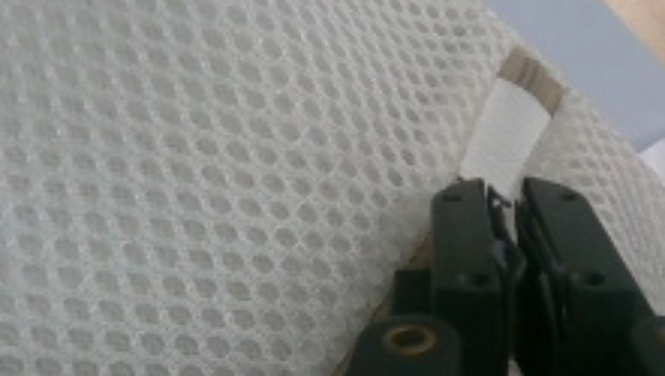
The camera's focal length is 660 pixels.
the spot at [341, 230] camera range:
9.1 centimeters
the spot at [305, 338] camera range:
8.7 centimeters
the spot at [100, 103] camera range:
10.0 centimeters
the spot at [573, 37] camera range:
14.5 centimeters
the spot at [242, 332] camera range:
9.5 centimeters
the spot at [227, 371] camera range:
8.8 centimeters
